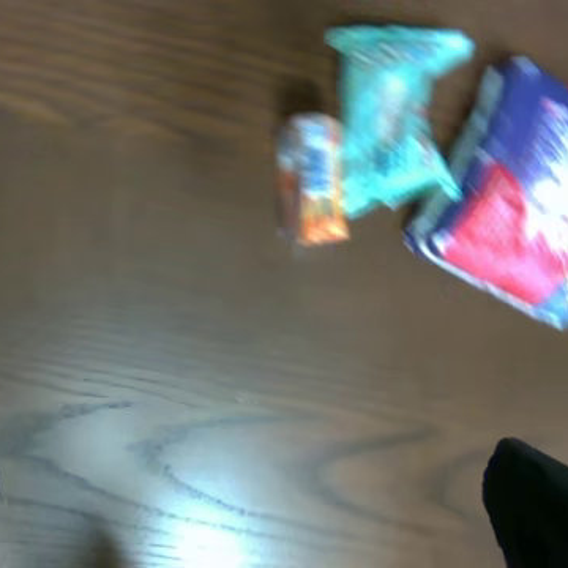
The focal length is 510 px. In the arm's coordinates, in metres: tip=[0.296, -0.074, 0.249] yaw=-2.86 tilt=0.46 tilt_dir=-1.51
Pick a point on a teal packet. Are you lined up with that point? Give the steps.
Teal packet: at (398, 56)
Going straight down, the gripper lands at: (196, 331)
Error right in the picture ≈ 0.123 m
Error up in the picture ≈ 0.177 m
Picture right, in the arm's axes = (cos(yaw), sin(yaw)) = (cos(-2.86), sin(-2.86)) = (-0.961, -0.278)
Picture up, in the arm's axes = (-sin(yaw), cos(yaw)) = (0.278, -0.961)
Move = error right · picture right + error up · picture up = 0.123 · (-0.961, -0.278) + 0.177 · (0.278, -0.961) = (-0.069, -0.204) m
Target = tip + move = (0.296, -0.074) + (-0.069, -0.204) = (0.227, -0.278) m
Length of the move = √((-0.069)² + (-0.204)²) = 0.215 m
Lined up (within 0.02 m)? 0.215 ≥ 0.02, so no
